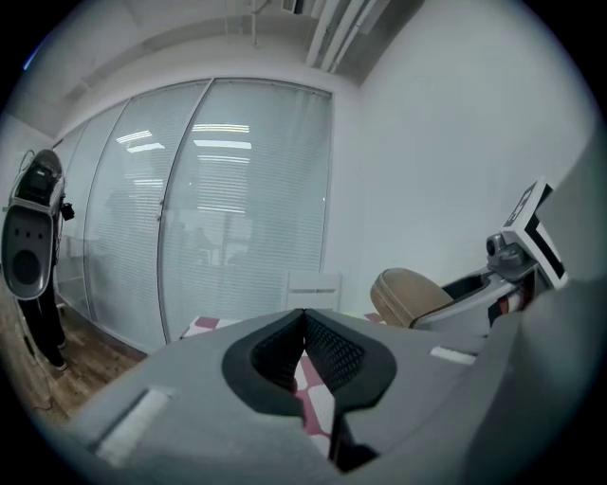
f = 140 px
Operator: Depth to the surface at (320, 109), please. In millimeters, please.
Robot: The surface at (320, 109) has a depth from the camera of 924 mm.
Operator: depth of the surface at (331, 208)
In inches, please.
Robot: Looking through the camera, the surface at (331, 208) is about 35.8 in away.
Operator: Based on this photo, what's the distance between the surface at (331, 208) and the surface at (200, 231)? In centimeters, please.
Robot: The segment joining the surface at (331, 208) and the surface at (200, 231) has a length of 83.4 cm.
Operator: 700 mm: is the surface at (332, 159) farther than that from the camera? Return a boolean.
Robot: true
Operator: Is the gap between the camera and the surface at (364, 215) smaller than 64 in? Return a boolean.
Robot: true
